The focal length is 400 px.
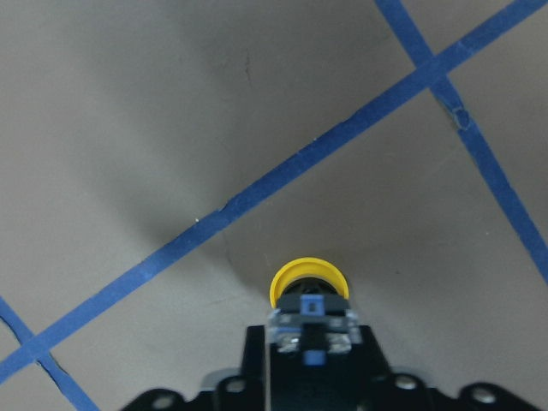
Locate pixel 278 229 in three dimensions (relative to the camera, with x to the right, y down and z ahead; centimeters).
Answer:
(-0.1, 1.2, 19.4)

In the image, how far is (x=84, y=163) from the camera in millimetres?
186

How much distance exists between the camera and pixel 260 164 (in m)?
0.187

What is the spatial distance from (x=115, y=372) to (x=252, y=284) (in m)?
0.085

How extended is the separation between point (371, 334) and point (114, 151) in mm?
138

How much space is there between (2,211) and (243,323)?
12.7 cm

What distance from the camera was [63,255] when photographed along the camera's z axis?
0.194 m

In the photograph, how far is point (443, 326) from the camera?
0.657ft

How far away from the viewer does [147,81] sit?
0.184 m

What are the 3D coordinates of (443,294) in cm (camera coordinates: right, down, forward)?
(8.0, 4.4, 19.7)

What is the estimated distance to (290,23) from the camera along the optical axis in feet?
0.574

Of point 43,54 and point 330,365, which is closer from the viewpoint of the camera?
point 330,365

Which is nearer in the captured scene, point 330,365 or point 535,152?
point 330,365

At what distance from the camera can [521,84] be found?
177 millimetres

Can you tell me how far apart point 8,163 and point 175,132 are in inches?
3.09

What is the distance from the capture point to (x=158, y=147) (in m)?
0.188

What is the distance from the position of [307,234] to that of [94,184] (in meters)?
0.103

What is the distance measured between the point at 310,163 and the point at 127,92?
9.1 centimetres

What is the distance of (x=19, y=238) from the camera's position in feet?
0.630

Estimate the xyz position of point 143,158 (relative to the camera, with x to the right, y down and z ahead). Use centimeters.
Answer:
(-6.5, -2.2, 18.8)

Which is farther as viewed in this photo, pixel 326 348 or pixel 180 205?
pixel 180 205
